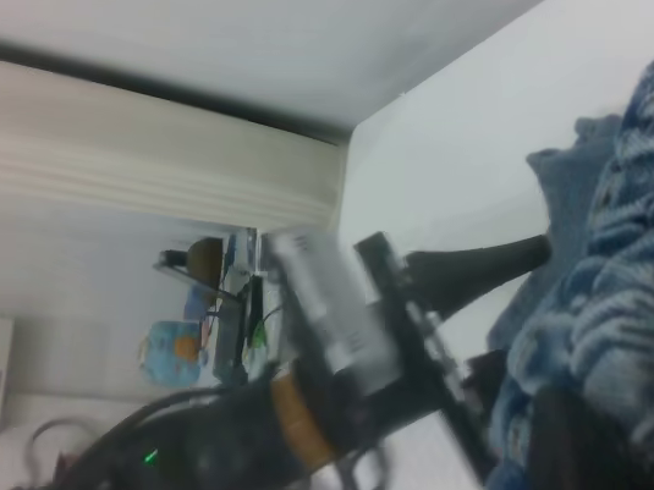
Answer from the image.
Which is at less depth: pixel column 45, row 264 or pixel column 385, row 55? Pixel column 385, row 55 is the nearer one.
how about pixel column 340, row 149, is it farther than 170 centimetres from the camera
Yes or no? No
Depth estimate for pixel column 9, row 210, please. Answer in cm. 289.7 centimetres.
